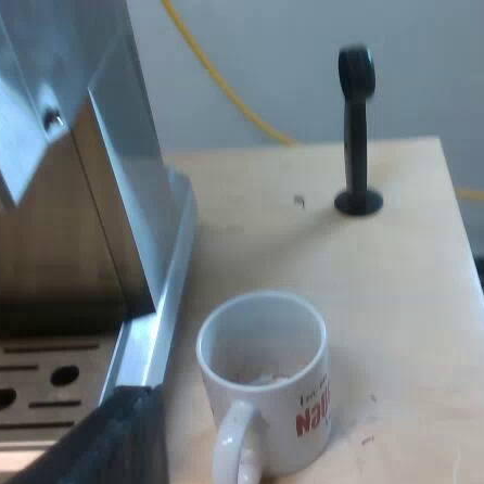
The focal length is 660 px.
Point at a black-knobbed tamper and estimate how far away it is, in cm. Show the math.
Position in the image: (355, 130)
Edge pixels: (358, 46), (358, 216)
Apparent span = 216 - 46 = 170 px
Real span ~ 16.7 cm
Depth = focal length * real span / apparent span = 660 * 16.7 / 170 = 64.8 cm
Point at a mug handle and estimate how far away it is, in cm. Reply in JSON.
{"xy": [232, 467], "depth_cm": 37.3}
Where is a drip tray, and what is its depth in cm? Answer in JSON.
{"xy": [42, 380], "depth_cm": 44.7}
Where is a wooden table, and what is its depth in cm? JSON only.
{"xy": [400, 250], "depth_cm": 61.8}
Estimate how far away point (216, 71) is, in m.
1.197
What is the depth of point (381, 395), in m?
0.496
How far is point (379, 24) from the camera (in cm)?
113.7
